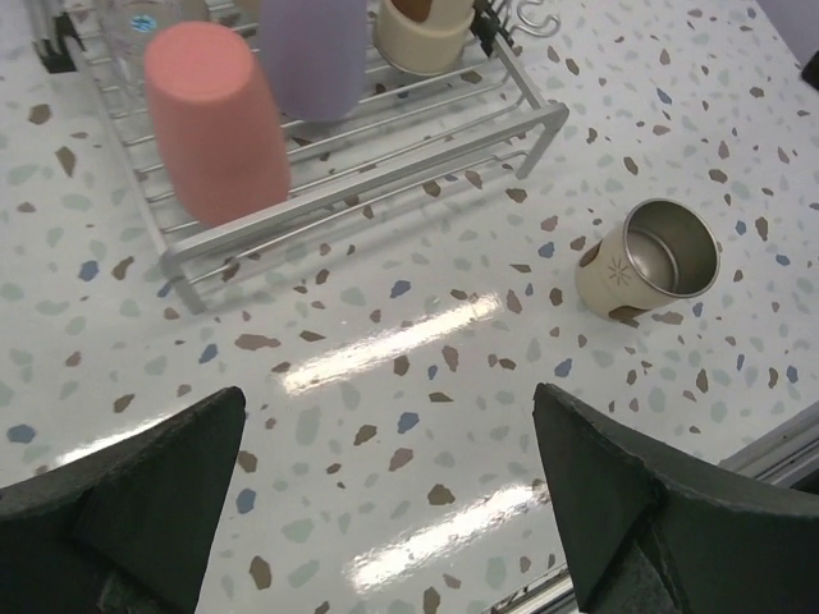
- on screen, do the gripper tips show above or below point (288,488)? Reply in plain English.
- In the photo, the gripper tips are above point (288,488).
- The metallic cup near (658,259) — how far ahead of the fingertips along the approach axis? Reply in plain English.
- Looks like 8.7 in.
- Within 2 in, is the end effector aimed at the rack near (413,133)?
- nope
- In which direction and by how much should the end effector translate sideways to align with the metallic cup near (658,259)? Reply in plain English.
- My estimate is 8.2 in right.
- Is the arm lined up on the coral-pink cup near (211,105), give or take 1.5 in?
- nope
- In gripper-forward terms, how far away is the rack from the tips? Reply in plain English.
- 12.9 in or so.
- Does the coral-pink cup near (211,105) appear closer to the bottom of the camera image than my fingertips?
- Nope.
